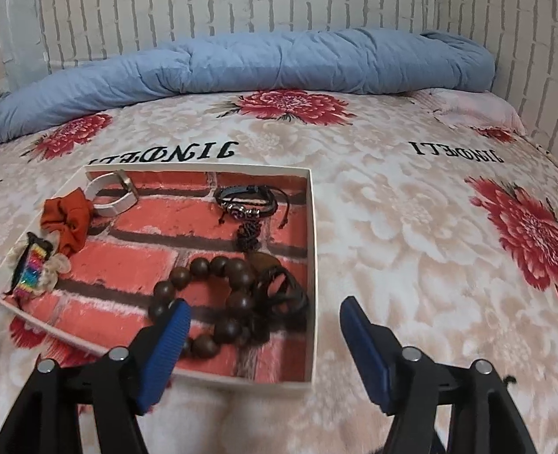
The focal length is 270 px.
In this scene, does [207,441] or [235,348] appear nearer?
[207,441]

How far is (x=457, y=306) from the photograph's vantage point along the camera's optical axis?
0.206 metres

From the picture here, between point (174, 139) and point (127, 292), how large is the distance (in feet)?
1.017

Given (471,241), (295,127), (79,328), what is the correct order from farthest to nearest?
(295,127) > (471,241) > (79,328)

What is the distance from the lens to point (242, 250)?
259 mm

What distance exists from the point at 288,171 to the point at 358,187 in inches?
3.53

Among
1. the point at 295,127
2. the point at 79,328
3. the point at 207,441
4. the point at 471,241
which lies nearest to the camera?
the point at 207,441

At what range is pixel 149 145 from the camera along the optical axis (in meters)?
0.420

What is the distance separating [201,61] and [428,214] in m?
0.661

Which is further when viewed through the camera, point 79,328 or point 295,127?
point 295,127

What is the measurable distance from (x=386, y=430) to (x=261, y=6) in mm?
1232

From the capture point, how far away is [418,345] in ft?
0.599

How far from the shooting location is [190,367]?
173 millimetres

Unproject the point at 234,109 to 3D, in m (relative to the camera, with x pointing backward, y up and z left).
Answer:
(-0.558, 0.263, 0.097)

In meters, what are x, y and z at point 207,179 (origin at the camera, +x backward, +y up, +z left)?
(-0.328, 0.060, 0.089)

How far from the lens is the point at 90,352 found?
16.4cm

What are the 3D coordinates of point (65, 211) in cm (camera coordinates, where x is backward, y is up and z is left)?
(-22.9, 1.7, 23.5)

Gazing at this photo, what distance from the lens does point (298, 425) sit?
0.146m

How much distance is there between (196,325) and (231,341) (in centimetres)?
4.6

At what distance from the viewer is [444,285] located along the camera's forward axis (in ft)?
0.736

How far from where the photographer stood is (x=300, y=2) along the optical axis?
81.4cm

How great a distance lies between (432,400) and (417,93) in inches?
33.45

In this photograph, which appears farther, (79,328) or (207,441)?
(79,328)
